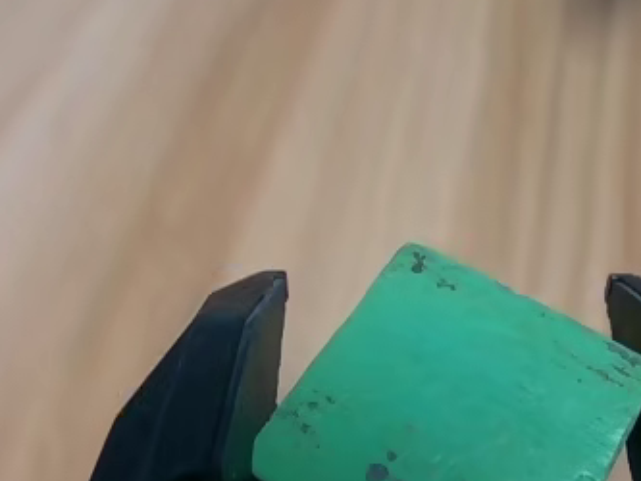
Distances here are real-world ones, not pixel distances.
distance pixel (445, 193) to pixel (237, 104): 78 millimetres.
greater camera distance (pixel (324, 410), pixel (534, 93)): Pixel (534, 93).
camera range to pixel (445, 193): 208 millimetres.
line length pixel (534, 93) to pixel (611, 229): 56 millimetres.
pixel (128, 304) depth from viewpoint: 204 millimetres.
farther of pixel (299, 395) and pixel (237, 104): Pixel (237, 104).
pixel (611, 229) z-depth: 190 millimetres.
measured distance pixel (299, 395) to pixel (324, 410): 4 millimetres.
